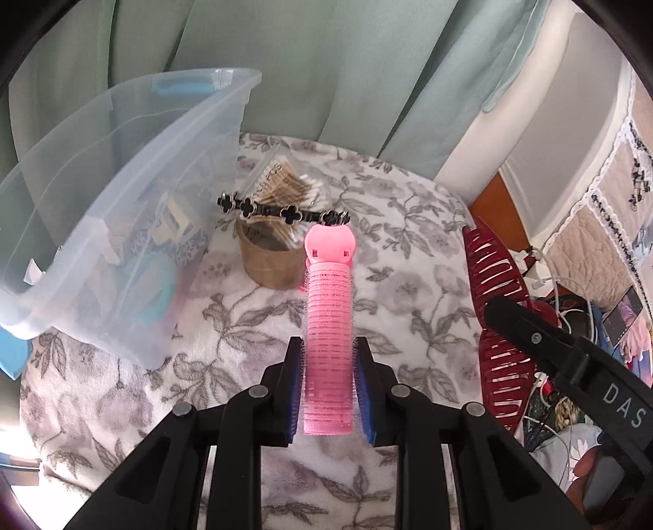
- What's the camera depth reading for pixel [247, 338]?
A: 446 millimeters B: 215 millimeters
- B
- Tell me how far into the scene pixel [511, 303] sits, measured from the camera.
A: 115 millimeters B: 54 millimeters C: 37 millimeters D: 78 millimeters
- A
- Need depth of pixel [392, 301] from the camera.
A: 272 millimeters B: 596 millimeters
- A
- Distance between pixel [392, 301] and pixel [247, 338] please
A: 1075 millimeters B: 158 millimeters C: 567 millimeters D: 299 millimeters
- B
- Please report the distance between the lens and pixel [183, 287].
A: 209 millimeters B: 106 millimeters C: 54 millimeters
- A
